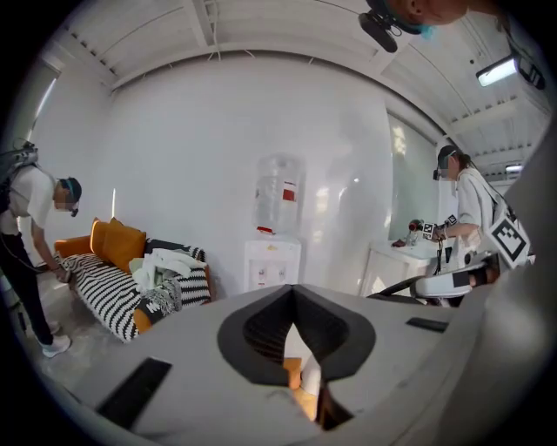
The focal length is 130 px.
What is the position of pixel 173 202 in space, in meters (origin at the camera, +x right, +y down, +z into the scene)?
(-0.865, -0.135, 0.830)

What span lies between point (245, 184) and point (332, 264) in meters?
0.911

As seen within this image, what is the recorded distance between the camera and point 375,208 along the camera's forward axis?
1.021 meters

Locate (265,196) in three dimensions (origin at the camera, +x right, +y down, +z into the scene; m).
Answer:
(-0.108, -0.124, 0.679)

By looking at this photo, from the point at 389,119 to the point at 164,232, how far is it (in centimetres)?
253.0

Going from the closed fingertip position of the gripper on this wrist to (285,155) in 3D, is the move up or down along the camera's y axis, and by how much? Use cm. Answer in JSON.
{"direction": "up", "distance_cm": 41.0}

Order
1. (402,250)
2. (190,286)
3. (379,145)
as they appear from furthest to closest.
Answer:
(379,145) > (402,250) > (190,286)

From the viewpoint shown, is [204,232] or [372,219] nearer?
[204,232]

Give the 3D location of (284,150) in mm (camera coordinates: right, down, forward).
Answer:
(-10, -516, 904)

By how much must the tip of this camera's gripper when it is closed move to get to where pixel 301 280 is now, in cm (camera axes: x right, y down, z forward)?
(11.9, 42.9, 86.7)

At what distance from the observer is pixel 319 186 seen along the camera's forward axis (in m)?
0.950

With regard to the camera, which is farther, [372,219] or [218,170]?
[372,219]

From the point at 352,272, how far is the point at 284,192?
3.015 feet

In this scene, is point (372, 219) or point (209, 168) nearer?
point (209, 168)

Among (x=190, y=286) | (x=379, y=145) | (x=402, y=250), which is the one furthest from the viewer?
(x=379, y=145)

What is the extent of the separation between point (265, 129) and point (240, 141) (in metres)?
0.207

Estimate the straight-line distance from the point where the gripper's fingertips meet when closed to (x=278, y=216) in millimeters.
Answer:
589

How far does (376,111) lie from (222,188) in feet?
5.507

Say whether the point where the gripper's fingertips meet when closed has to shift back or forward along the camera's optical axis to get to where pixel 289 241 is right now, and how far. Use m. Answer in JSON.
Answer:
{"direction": "forward", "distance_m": 0.562}

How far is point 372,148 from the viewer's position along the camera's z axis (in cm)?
98.6

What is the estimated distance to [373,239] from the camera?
1035mm

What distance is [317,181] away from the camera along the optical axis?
0.945 metres

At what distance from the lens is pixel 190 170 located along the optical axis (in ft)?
2.730

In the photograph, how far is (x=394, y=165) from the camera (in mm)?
1068

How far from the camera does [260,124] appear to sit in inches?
34.22

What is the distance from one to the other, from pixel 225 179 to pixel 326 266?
3.354 feet

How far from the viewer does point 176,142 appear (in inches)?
31.24
